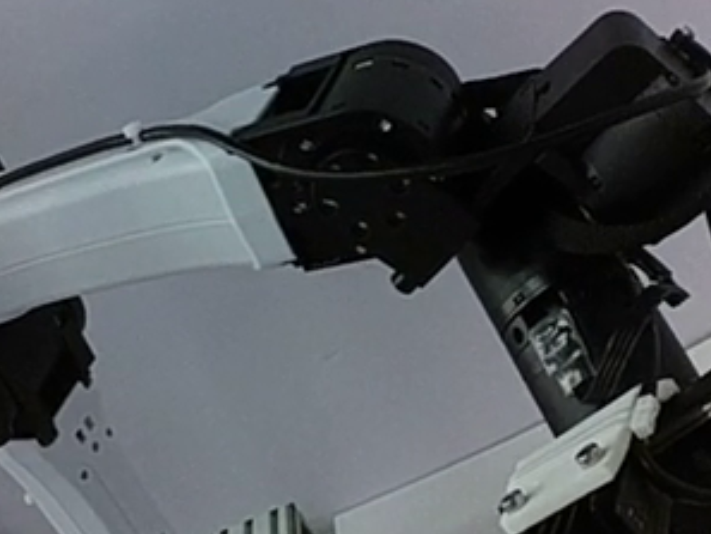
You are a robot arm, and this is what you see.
Input: how far away is the surface at (27, 156) from the camera in this shot
In mm, please.
Output: 590
Input: From where this photo was taken, how far away is the surface at (94, 245), in mm?
Output: 340
Input: From this vantage point, how far off is the surface at (219, 49), in mm?
Output: 570
Input: How far back from the lens is the surface at (652, 384), in mm?
Output: 255
Input: Need depth of the surface at (187, 113) from the camera. In mm, please.
Output: 588
Input: camera to the surface at (317, 520) distance pls
In mm, please.
Output: 772
Input: What's the 3D distance the surface at (219, 49) to the surface at (27, 156), in mm?
Output: 170
Input: Need depth of the surface at (302, 458) from the camera. In mm, please.
Output: 739
